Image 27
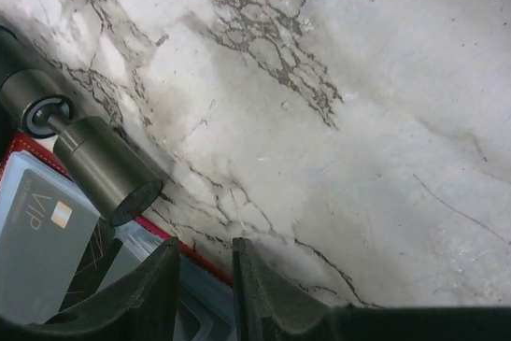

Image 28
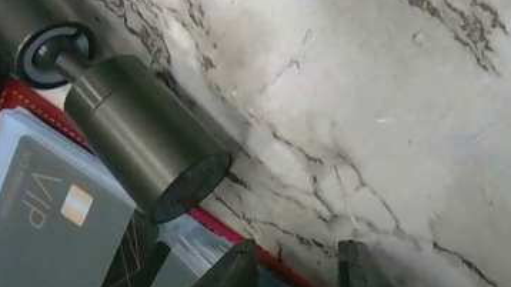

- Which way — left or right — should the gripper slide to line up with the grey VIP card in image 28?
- left
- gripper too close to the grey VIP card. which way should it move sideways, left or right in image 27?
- right
